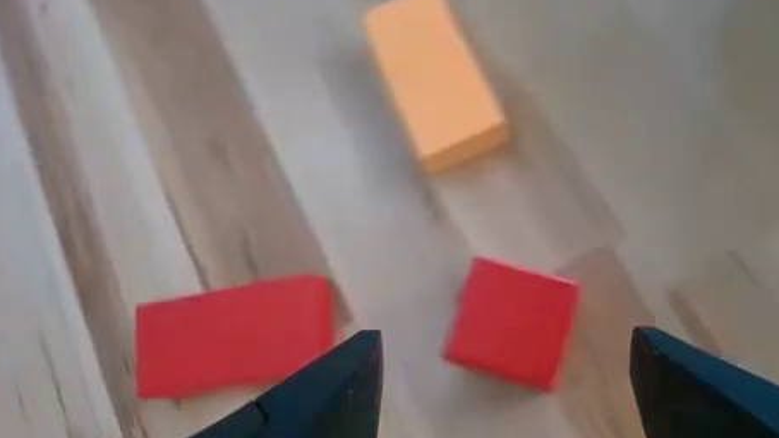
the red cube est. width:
3.0cm.
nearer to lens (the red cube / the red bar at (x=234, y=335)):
The red cube.
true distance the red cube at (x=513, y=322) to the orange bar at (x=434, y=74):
8.8cm.
